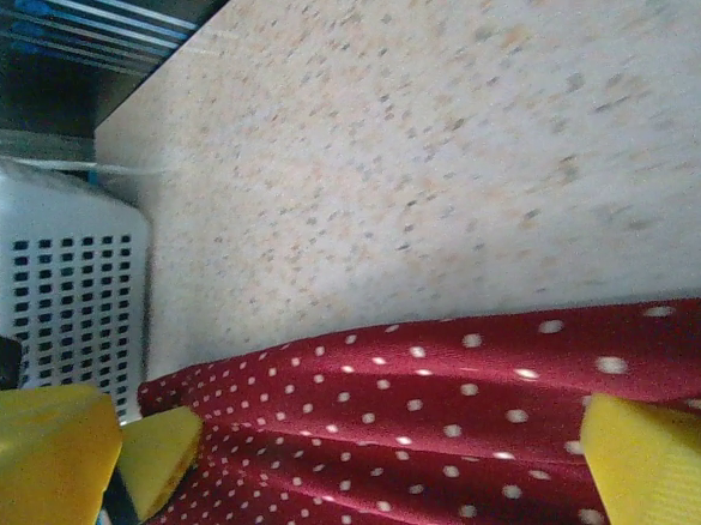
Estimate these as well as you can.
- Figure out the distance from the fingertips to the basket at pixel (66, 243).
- 0.304 m
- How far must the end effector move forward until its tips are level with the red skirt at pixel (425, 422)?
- 0.024 m
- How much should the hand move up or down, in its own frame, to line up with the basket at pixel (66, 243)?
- Down 0.072 m
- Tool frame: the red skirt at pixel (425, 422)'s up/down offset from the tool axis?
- Down 0.028 m
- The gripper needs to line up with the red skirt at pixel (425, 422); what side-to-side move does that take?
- Right 0.021 m
